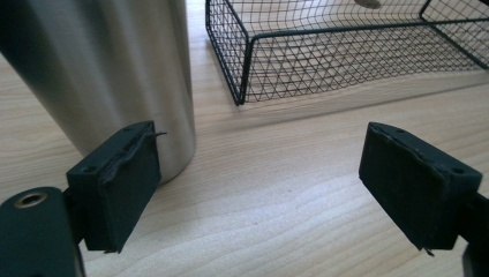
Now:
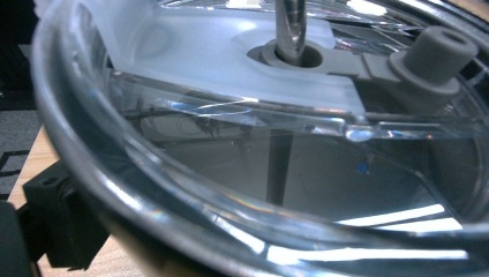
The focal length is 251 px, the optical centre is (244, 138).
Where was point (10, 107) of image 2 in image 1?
out of view
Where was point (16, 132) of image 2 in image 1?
out of view
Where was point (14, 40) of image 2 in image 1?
out of view
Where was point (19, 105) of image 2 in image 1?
out of view
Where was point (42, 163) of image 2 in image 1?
out of view
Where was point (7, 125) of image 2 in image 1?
out of view
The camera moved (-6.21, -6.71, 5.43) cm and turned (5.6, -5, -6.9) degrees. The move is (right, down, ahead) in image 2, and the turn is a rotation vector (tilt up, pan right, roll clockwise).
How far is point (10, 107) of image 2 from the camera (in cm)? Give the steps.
In image 1: out of view, so can't triangulate
Depth ≈ 101.7 cm
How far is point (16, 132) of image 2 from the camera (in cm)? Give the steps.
In image 1: out of view, so can't triangulate
Depth ≈ 95.6 cm
